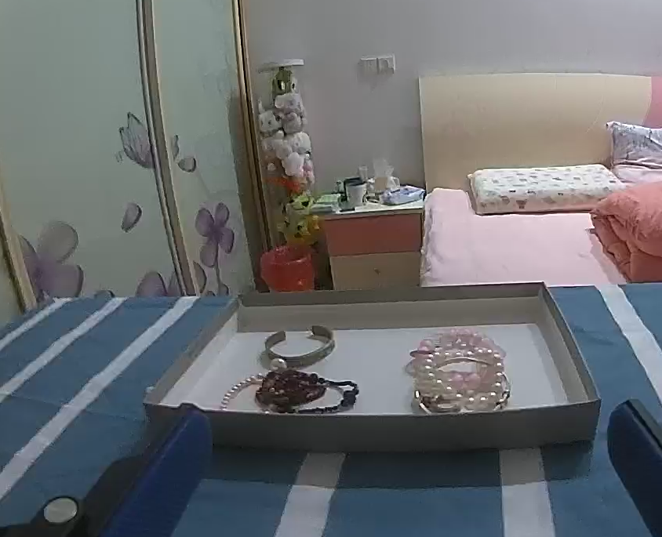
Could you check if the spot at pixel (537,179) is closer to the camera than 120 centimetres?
Nope
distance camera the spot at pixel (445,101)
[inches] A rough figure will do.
I'd estimate 84 inches.
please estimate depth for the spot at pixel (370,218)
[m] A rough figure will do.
I'd estimate 2.12 metres.
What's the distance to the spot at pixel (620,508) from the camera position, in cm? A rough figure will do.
Somewhere near 21 centimetres.
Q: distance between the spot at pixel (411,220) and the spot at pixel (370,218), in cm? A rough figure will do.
About 18 centimetres apart.
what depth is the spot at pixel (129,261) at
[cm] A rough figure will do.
The spot at pixel (129,261) sits about 151 centimetres away.
